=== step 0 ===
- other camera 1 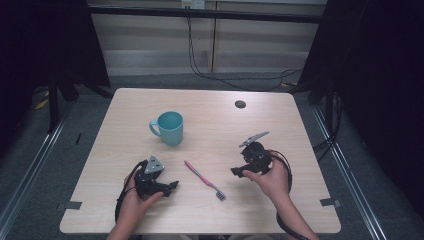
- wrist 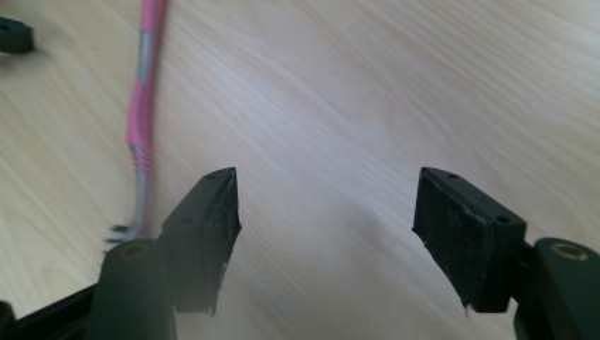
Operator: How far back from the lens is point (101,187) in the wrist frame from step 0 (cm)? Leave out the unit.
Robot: 16.3
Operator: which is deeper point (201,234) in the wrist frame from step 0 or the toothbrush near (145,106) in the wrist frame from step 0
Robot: toothbrush near (145,106) in the wrist frame from step 0
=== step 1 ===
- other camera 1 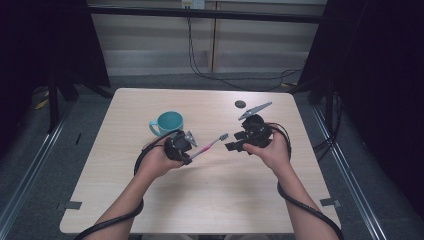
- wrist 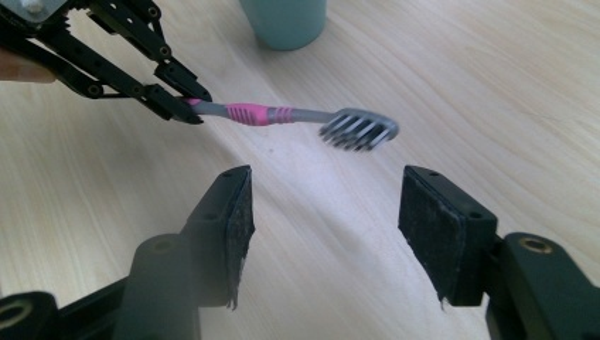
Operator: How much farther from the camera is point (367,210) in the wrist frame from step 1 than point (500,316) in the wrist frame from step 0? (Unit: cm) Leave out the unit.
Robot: 9.3
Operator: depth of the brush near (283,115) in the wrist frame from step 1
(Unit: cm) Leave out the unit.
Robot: 15.8
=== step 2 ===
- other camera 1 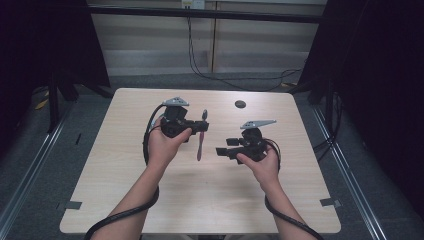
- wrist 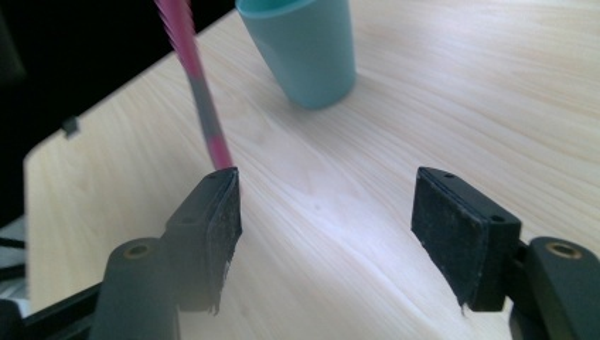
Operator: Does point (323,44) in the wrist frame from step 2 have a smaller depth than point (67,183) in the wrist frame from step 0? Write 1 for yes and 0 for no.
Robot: 0
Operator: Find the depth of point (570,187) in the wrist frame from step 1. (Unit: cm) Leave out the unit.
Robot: 20.7
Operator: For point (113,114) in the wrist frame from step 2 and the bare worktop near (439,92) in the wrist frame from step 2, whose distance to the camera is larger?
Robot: point (113,114) in the wrist frame from step 2
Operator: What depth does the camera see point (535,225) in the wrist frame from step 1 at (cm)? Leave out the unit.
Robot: 20.2
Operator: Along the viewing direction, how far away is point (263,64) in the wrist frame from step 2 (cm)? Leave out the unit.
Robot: 36.4
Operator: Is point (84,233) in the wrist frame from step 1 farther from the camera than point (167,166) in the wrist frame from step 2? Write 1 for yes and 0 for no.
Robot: 0
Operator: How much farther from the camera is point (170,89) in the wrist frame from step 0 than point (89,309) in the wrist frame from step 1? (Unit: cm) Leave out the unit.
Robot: 11.3
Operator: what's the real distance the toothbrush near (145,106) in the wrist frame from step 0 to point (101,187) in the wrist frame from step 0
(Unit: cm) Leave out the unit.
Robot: 4.9
